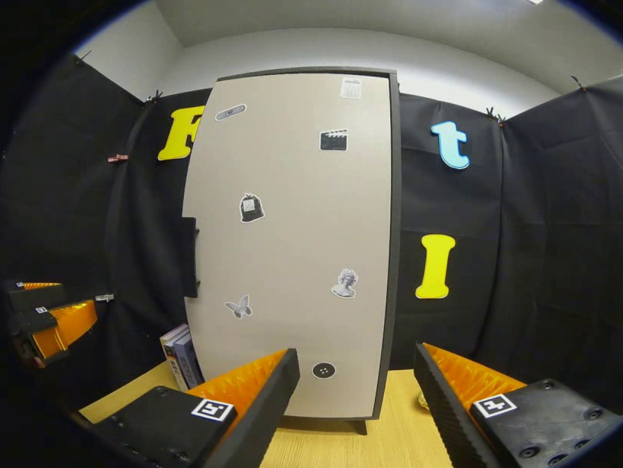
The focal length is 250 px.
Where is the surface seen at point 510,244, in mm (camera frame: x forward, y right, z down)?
(780, 829, 46)

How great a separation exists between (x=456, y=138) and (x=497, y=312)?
91.1 centimetres

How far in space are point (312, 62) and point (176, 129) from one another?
2.542ft

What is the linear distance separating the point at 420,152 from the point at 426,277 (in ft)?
1.936

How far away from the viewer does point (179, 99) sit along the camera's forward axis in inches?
32.45

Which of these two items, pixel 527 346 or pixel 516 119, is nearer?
pixel 527 346

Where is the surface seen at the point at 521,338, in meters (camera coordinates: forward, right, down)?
(0.601, 0.787, 0.465)

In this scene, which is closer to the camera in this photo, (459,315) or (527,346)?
(527,346)

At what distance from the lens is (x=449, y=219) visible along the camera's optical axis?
0.885 metres

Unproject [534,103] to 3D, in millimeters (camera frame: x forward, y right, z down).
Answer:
(920, 1476, -1077)

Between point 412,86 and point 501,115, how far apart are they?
0.563 m

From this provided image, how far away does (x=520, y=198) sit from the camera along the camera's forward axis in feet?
2.422

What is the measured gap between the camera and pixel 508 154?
32.08 inches

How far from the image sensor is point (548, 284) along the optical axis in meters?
0.537

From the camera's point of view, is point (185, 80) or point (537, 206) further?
point (185, 80)

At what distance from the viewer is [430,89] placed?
96.9 cm

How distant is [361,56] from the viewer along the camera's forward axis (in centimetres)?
102.1

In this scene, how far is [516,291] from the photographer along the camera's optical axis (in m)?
0.698

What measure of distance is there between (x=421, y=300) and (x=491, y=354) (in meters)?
0.470

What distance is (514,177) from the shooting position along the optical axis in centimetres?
77.1

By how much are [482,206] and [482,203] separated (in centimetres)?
1.6
